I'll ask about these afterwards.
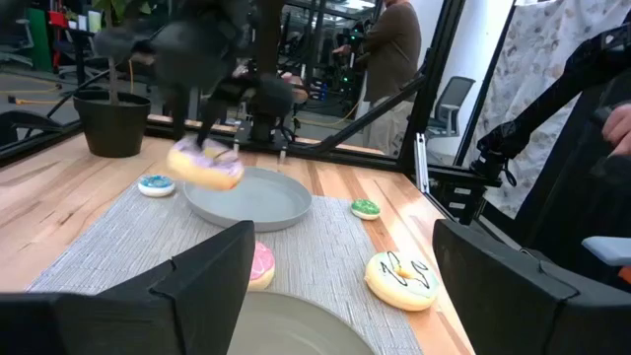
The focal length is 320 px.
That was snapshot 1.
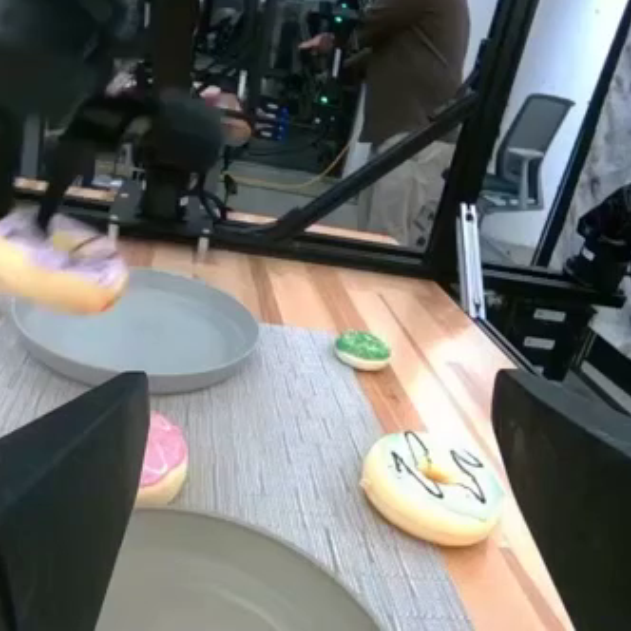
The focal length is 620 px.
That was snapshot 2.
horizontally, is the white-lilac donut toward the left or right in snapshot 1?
Left.
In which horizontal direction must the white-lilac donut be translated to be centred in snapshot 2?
Right.
